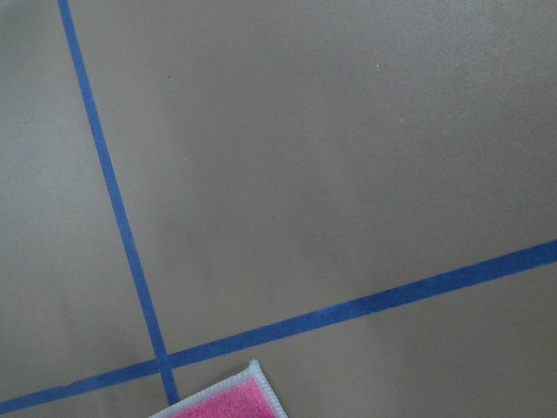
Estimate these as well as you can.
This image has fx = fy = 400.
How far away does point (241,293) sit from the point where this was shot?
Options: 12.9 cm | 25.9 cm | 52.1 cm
25.9 cm
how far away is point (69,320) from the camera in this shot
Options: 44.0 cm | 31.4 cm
31.4 cm
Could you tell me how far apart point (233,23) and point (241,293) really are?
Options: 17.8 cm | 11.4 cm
17.8 cm
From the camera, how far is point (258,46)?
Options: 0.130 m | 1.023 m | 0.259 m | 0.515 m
0.259 m
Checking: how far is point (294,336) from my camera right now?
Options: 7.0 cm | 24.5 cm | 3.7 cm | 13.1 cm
24.5 cm
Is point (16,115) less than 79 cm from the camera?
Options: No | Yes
Yes
